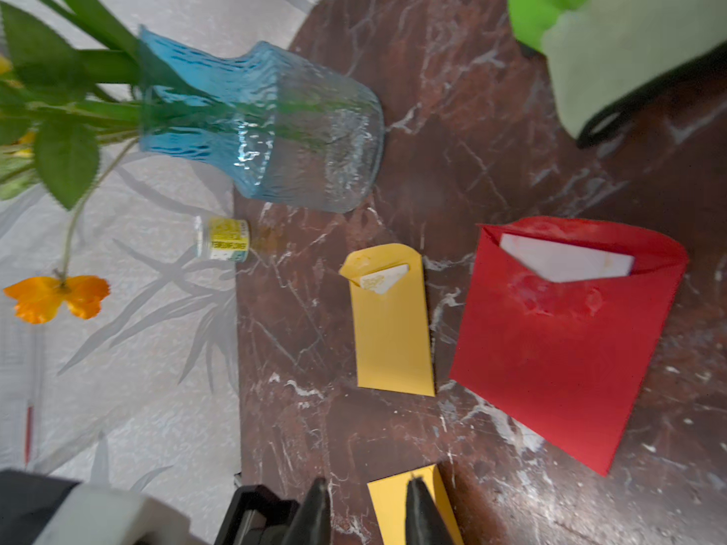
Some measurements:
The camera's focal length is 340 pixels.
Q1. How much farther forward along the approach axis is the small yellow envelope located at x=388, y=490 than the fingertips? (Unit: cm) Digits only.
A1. 15.2

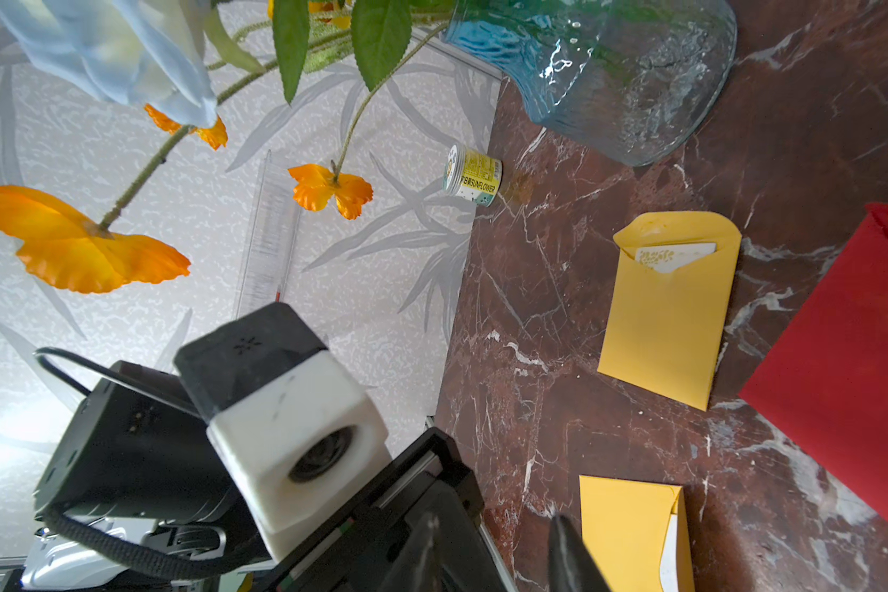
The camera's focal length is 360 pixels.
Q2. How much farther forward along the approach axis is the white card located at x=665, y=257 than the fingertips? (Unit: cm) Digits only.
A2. 21.7

